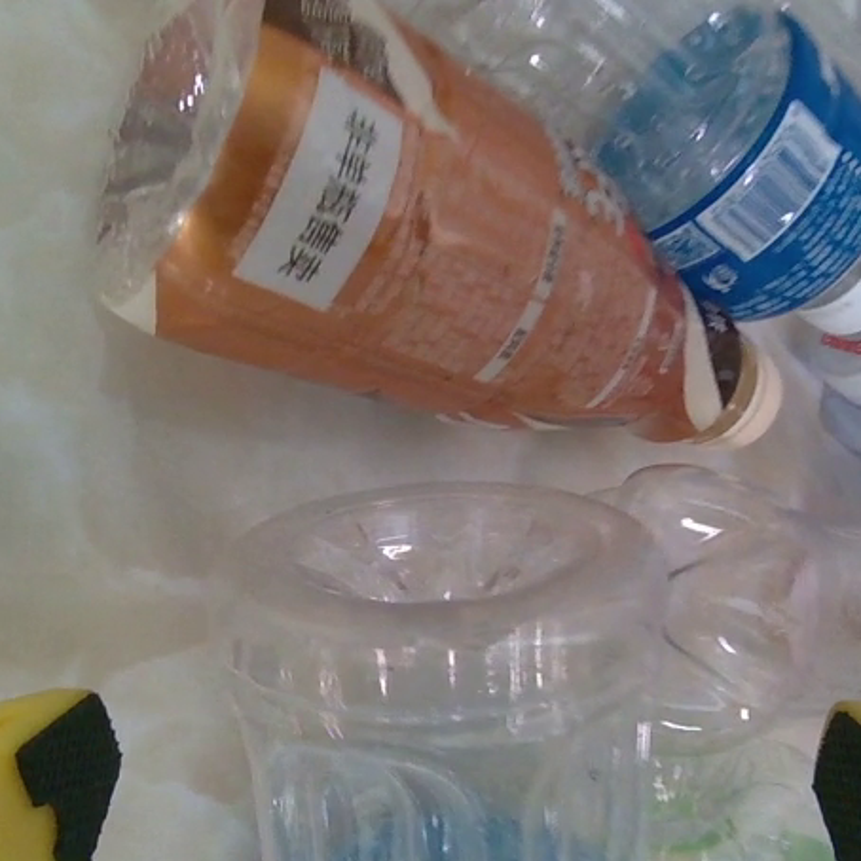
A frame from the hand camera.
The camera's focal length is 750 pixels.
> For a person facing the camera, which one is on their right, the orange-labelled bottle at pixel (433,247) or the blue-labelled bottle at pixel (757,133)?
The orange-labelled bottle
> Would pushing the blue-labelled bottle at pixel (757,133) toward the gripper mean moving it rightward in the camera's view?
No
> Is the sign of range_to(the orange-labelled bottle at pixel (433,247)) minus range_to(the blue-labelled bottle at pixel (757,133)) negative or positive?
Negative
